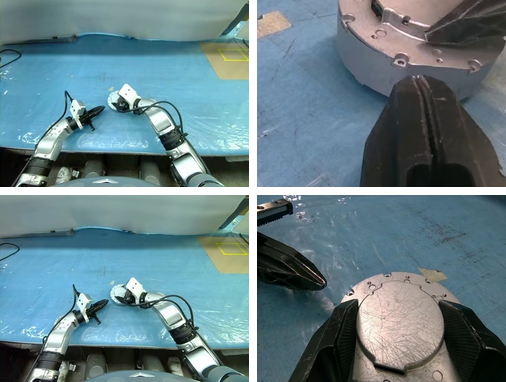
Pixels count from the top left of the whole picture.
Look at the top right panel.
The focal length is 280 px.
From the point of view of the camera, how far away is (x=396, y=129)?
0.215 feet

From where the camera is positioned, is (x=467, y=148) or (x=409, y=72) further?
(x=409, y=72)

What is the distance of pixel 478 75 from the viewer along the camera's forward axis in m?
0.134

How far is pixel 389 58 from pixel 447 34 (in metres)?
0.028

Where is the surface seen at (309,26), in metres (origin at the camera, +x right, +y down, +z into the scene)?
(-0.050, -0.046, 0.189)

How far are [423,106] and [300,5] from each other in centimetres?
16.4

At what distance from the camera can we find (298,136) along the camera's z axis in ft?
0.409

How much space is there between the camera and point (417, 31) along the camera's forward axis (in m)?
0.130

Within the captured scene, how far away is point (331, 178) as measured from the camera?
0.113 metres

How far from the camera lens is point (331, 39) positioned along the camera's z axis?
0.181m

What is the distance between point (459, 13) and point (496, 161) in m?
0.071

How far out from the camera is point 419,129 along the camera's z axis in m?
0.066

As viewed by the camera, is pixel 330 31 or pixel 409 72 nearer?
pixel 409 72

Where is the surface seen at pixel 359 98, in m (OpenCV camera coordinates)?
(-0.012, 0.002, 0.146)

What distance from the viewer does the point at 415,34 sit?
0.433ft

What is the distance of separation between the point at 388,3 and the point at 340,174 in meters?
0.081

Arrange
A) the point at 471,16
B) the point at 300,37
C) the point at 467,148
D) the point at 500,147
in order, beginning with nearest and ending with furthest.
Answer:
1. the point at 467,148
2. the point at 471,16
3. the point at 500,147
4. the point at 300,37
